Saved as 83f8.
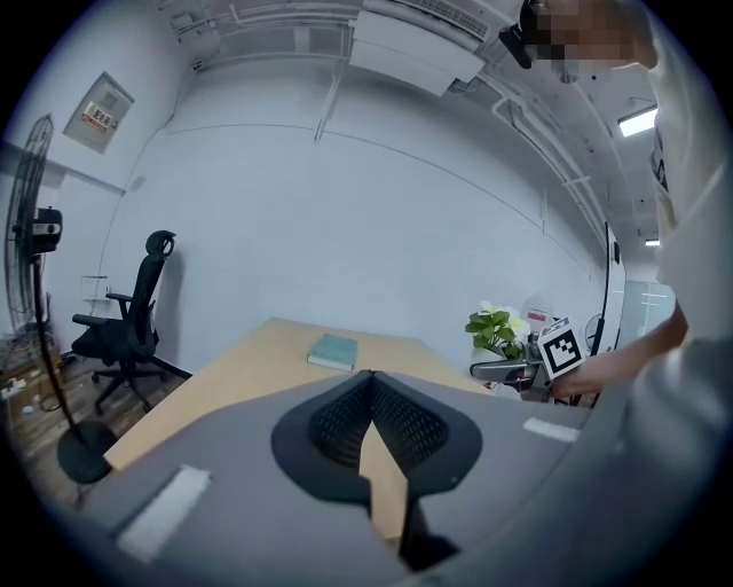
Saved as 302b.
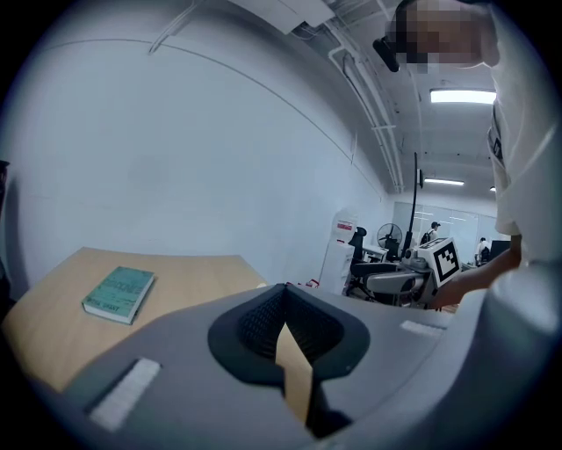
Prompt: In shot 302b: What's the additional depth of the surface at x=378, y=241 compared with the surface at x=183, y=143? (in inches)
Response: 112.7 inches

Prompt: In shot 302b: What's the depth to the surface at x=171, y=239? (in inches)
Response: 25.0 inches

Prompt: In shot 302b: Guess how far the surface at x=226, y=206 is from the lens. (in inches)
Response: 32.3 inches

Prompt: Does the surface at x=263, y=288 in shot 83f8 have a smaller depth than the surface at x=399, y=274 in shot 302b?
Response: no

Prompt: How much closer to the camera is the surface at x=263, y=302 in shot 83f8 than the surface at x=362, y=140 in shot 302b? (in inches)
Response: 40.0 inches

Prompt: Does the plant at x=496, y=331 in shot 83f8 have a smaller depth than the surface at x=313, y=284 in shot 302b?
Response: yes

